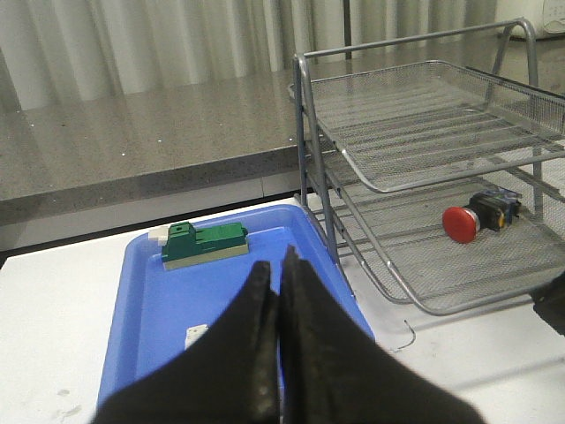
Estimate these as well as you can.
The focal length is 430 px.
Q: Determine whether the surface at [439, 159] is positioned farther from the camera than the button @ [479, 216].
A: No
Q: How far would I have to move to get from the button @ [479, 216] to the blue tray @ [145, 310] in a straight line? Use centimeters. Use a full sentence.
A: The distance separating the button @ [479, 216] and the blue tray @ [145, 310] is roughly 43.3 centimetres.
Q: Do you think the surface at [198, 71] or the blue tray @ [145, 310] is closer to the camera? Use a full sentence.
A: Out of the surface at [198, 71] and the blue tray @ [145, 310], closest to the camera is the blue tray @ [145, 310].
Q: Camera-to-surface at [246, 61] range? Use centimeters. Use a full sentence.
A: From the viewpoint of this photo, the surface at [246, 61] is 123.2 centimetres away.
Q: Distance of the surface at [6, 246] from the lens? Use centimeters. Use a full sentence.
A: In camera coordinates, the surface at [6, 246] has a depth of 68.4 centimetres.
Q: Find the depth of the surface at [26, 387]. Use centimeters. Use a full sentence.
A: Looking through the camera, the surface at [26, 387] is about 44.8 centimetres away.
Q: In three-dimensional space, how far apart are the surface at [246, 61] and the surface at [439, 159]? Use centimeters. Use a full sentence.
A: The actual distance between the surface at [246, 61] and the surface at [439, 159] is close to 88.5 centimetres.
